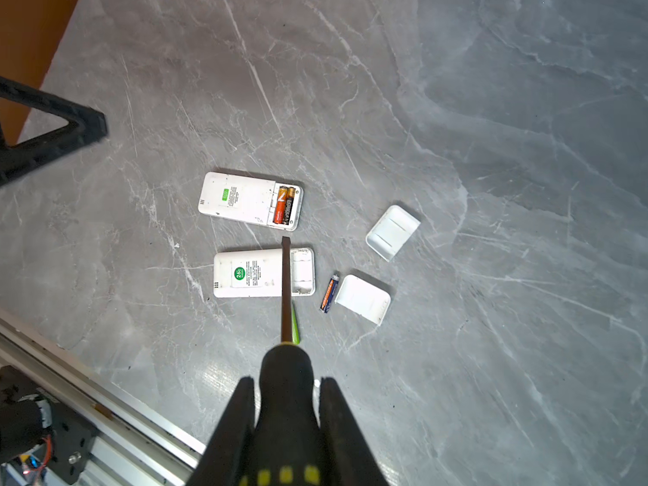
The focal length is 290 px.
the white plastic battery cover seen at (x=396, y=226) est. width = 3.7 cm
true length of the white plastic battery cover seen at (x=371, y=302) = 5.7 cm
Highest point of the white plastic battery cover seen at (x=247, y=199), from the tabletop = 1.8 cm
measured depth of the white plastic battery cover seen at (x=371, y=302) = 33.0 cm
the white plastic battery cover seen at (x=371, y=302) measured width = 3.5 cm
